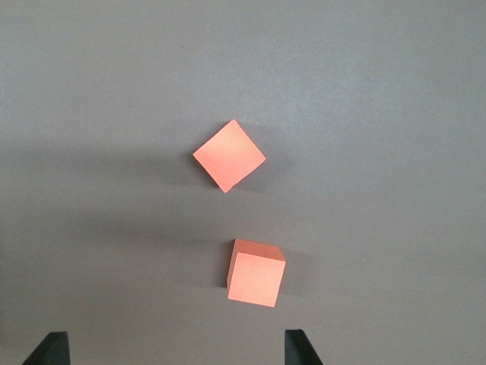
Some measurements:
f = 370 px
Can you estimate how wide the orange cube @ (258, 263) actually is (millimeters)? 64
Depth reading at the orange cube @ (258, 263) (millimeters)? 441
